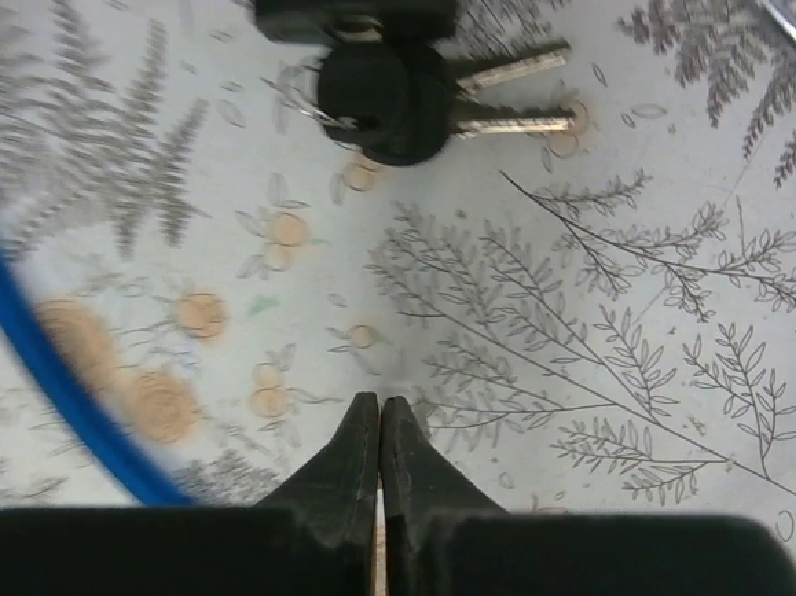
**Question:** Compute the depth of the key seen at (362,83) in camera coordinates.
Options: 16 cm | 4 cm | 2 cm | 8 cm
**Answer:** 16 cm

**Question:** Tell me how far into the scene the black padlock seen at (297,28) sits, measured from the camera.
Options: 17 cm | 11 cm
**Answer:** 17 cm

